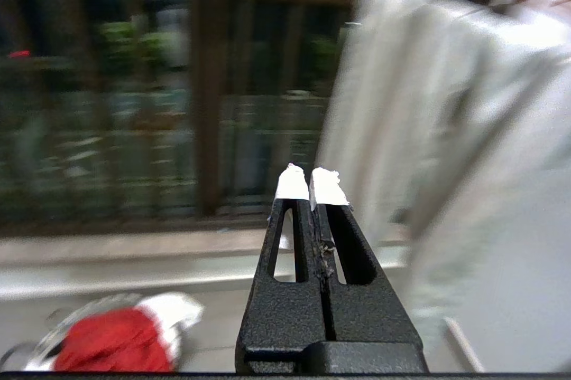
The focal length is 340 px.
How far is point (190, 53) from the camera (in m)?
0.93
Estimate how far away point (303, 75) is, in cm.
102.2
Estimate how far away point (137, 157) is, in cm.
110.4
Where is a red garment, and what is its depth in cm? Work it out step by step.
Pixel: (110, 343)
Endpoints: (64, 339), (159, 340)
Apparent span = √((159 − 64)² + (340 − 339)²) = 95 px
True span ≈ 23.1 cm
Depth = focal length × true span ÷ apparent span = 340 × 23.1 ÷ 95 = 82.7 cm
